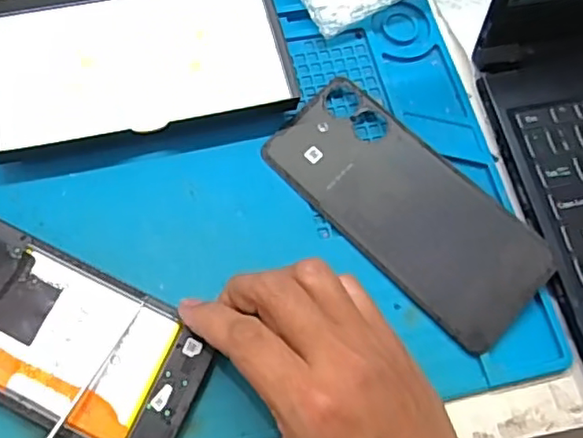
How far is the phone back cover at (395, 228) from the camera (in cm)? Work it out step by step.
Edge pixels: (301, 109), (523, 313)
Real size ≈ 17.4 cm
Size in the image = √((523 - 301)² + (313 - 109)²) = 301 px
Focal length ≈ 610 px
Depth = focal length · real size / size in the image = 610 · 17.4 / 301 = 35.3 cm
